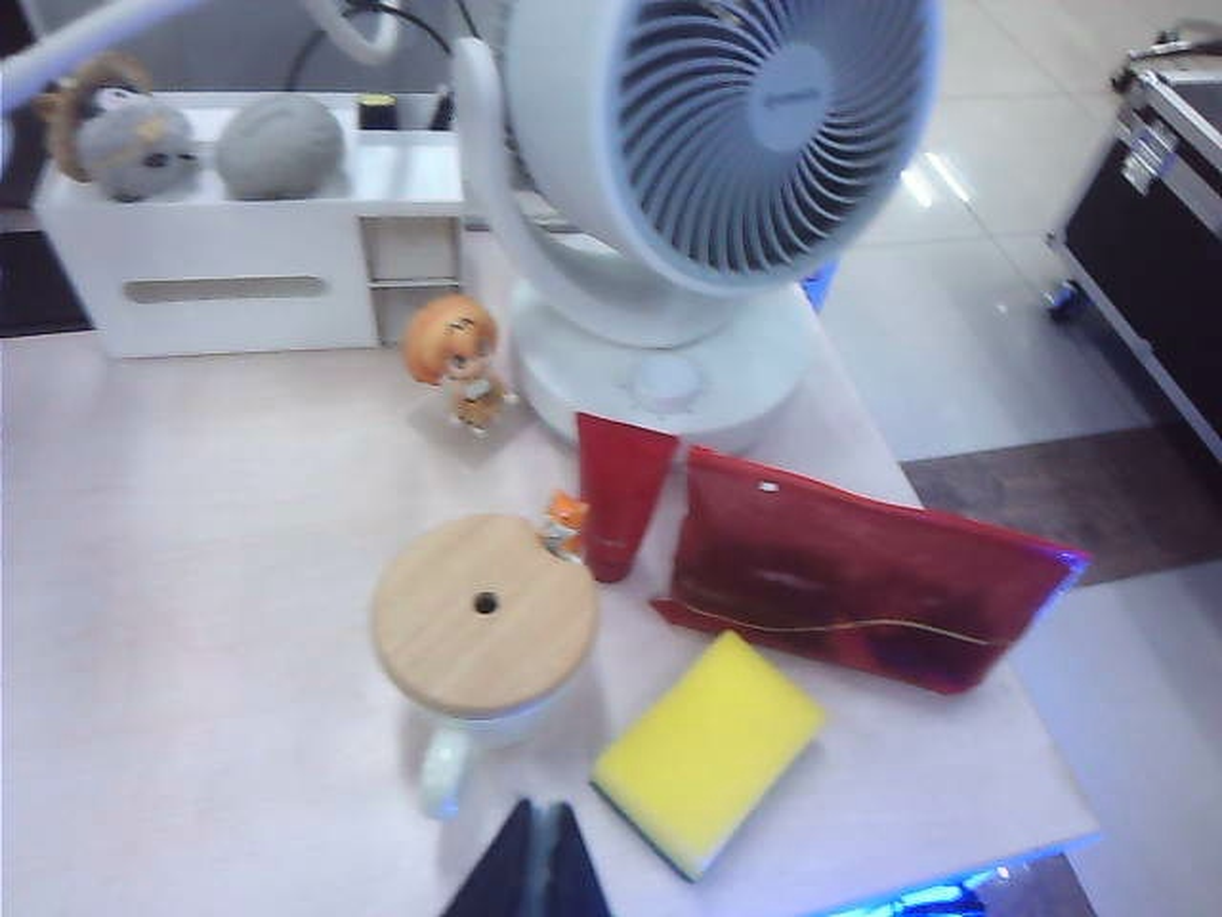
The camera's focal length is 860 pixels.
which bigger the cleaning sponge seen at (x=707, y=751) vs the red pouch seen at (x=860, y=595): The red pouch.
breadth of the cleaning sponge seen at (x=707, y=751): 6.7 cm.
real distance the lidded mug seen at (x=482, y=619) to the counter seen at (x=193, y=575): 19.8 cm.
more remote of the counter seen at (x=193, y=575) and the lidded mug seen at (x=482, y=619): The counter.
dist the red pouch seen at (x=860, y=595) to the cleaning sponge seen at (x=707, y=751): 11.7 cm.
